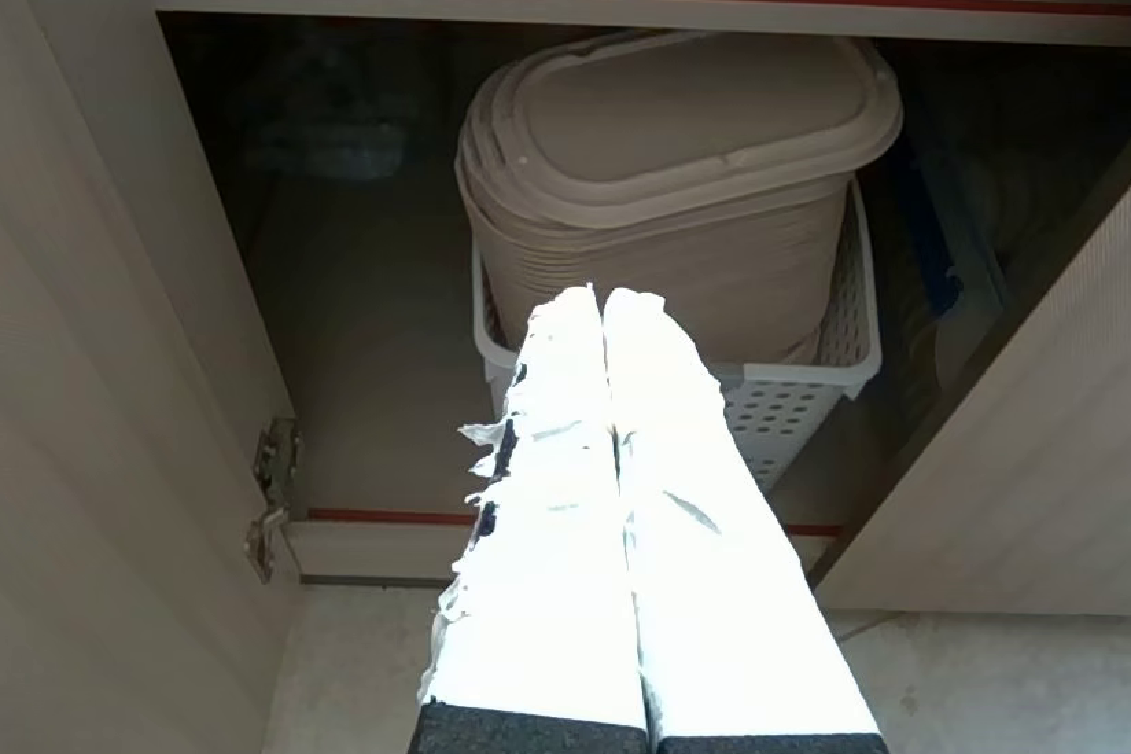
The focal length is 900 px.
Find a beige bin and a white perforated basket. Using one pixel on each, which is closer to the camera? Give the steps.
Beige bin: at (662, 147), depth ≈ 48.3 cm
White perforated basket: at (783, 397), depth ≈ 58.1 cm
Depths: 48.3 < 58.1
Closer to the camera: beige bin
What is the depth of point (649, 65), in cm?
51.2
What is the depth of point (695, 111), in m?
0.493
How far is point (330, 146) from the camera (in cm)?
93.3
